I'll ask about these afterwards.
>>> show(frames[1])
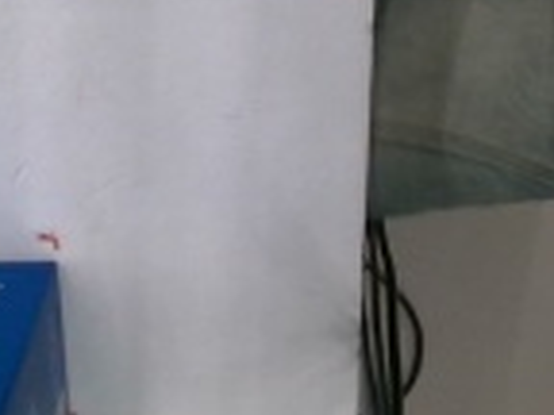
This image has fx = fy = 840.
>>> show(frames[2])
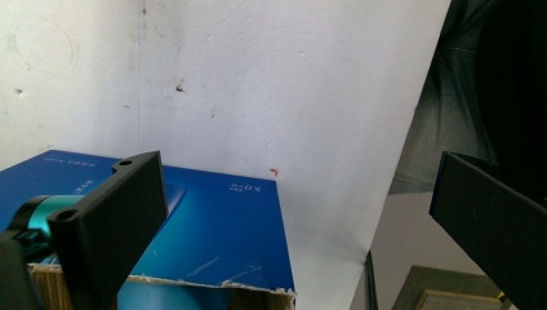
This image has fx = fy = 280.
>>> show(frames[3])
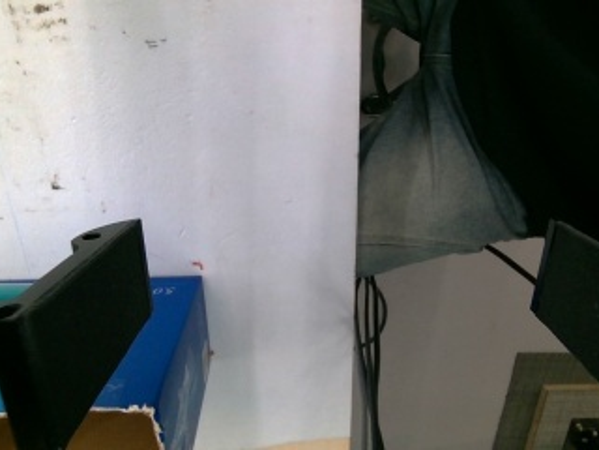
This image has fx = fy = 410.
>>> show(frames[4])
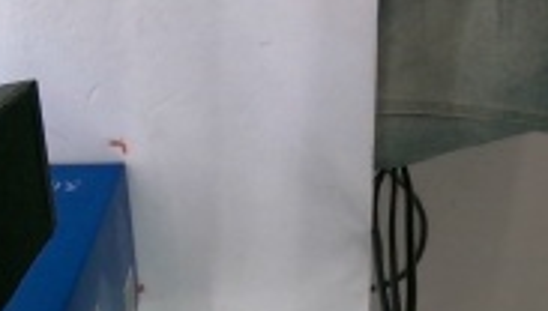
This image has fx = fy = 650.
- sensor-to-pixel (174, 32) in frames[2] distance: 10.5 inches
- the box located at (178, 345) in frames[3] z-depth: 11.1 inches
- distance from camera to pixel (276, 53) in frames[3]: 12.6 inches
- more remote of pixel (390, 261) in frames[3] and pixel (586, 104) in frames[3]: pixel (390, 261) in frames[3]
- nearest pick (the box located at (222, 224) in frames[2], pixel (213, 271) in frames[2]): pixel (213, 271) in frames[2]
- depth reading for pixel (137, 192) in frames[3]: 13.7 inches
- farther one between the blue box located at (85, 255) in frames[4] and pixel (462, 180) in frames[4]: pixel (462, 180) in frames[4]
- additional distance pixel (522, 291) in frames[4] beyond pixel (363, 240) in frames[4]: 31.3 inches
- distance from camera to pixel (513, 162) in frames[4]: 43.0 inches
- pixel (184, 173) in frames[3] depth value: 13.6 inches
